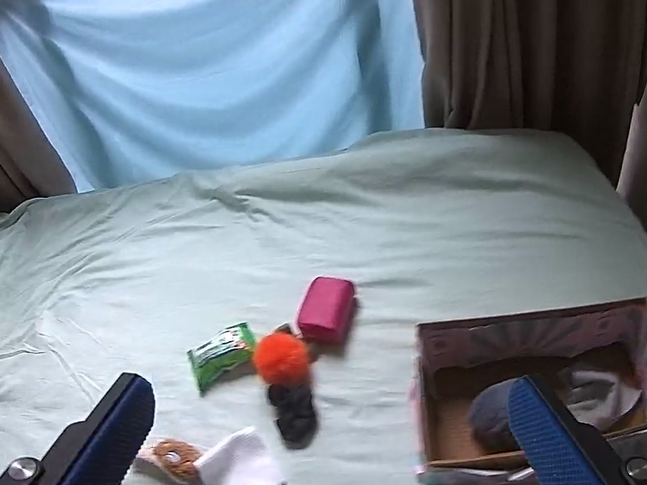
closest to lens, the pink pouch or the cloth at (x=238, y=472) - The cloth
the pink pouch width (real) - 3 in
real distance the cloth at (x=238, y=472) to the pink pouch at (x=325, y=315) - 10 in
